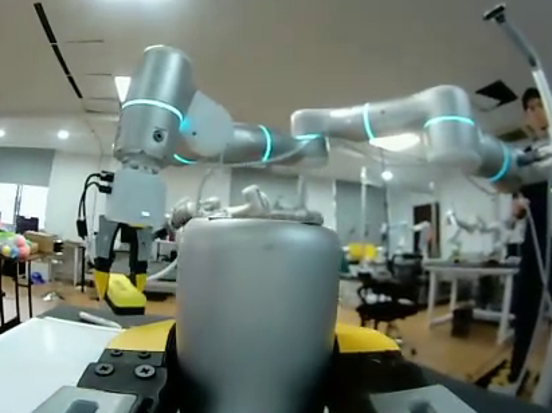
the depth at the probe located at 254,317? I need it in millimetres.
Depth: 72 millimetres.

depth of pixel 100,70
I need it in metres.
About 2.321 metres.

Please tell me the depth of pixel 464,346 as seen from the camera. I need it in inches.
Roughly 79.5 inches from the viewpoint.

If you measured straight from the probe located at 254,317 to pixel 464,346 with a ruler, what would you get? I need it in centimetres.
Looks like 295.6 centimetres.

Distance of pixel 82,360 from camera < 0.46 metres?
Yes

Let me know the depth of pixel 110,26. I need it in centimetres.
172.6 centimetres.

